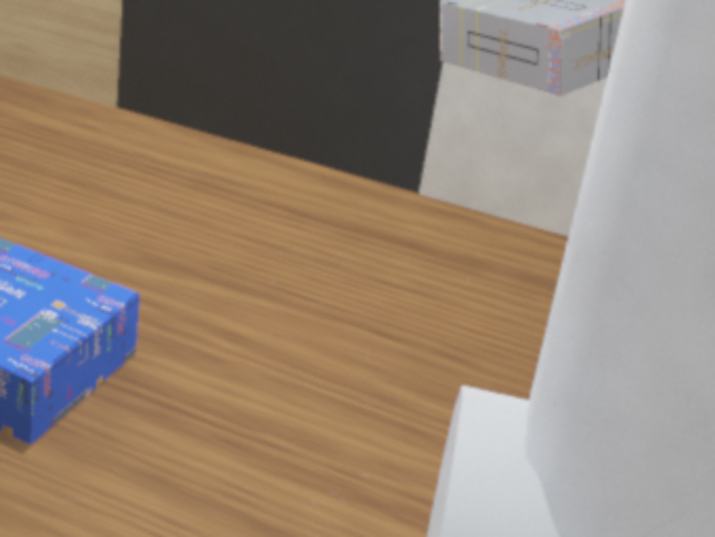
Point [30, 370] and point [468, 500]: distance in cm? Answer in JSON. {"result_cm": 30.4}
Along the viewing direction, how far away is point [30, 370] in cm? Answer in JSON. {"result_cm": 53.6}
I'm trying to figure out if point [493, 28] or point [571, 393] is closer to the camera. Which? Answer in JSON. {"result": "point [571, 393]"}
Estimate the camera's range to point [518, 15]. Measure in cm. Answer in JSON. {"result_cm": 71.1}
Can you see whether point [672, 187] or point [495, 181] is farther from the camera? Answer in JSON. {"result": "point [495, 181]"}
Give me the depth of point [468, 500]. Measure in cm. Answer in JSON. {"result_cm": 28.5}
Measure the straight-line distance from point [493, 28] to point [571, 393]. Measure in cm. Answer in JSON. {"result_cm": 47.9}
